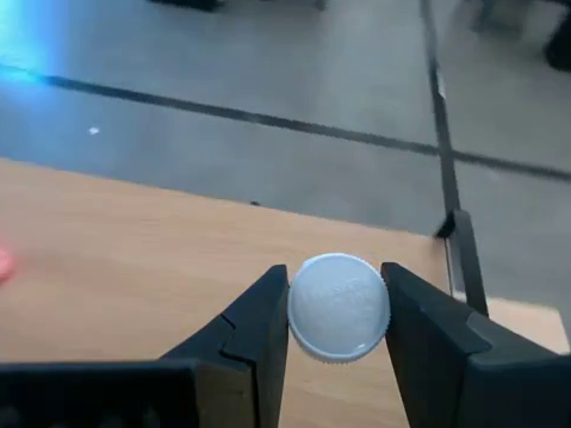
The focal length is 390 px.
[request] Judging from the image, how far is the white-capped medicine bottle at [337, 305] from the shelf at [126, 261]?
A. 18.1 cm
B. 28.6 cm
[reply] A.
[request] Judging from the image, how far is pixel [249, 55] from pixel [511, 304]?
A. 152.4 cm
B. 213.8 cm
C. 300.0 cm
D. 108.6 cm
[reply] B.
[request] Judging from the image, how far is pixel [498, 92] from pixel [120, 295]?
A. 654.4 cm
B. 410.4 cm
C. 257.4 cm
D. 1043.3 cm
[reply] C.
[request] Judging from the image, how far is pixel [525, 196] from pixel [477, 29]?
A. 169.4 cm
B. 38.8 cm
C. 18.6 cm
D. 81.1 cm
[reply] A.
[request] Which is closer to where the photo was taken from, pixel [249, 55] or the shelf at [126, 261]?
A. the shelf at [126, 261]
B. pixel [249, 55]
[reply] A.
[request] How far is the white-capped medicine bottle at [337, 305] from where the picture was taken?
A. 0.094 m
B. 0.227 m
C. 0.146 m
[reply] A.
